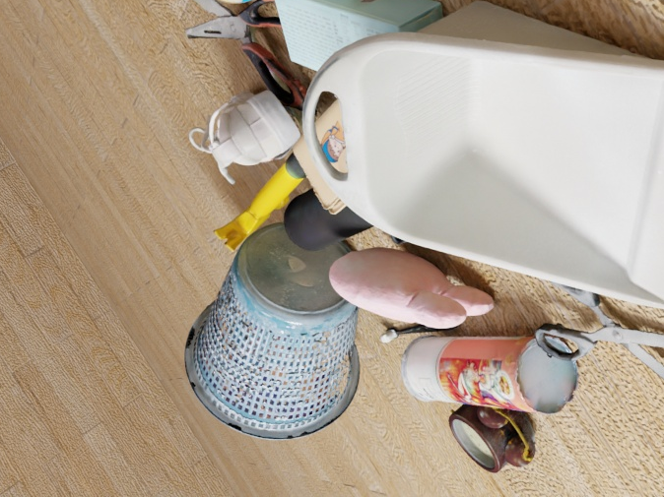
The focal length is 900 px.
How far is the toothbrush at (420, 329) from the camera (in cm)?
102.9
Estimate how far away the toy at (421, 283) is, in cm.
88.9
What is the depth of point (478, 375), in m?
0.855
